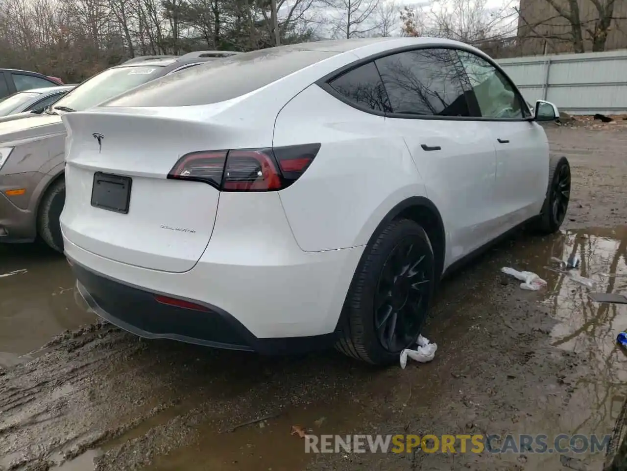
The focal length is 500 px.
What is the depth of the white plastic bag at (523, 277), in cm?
381.1
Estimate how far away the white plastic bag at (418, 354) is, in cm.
275.0
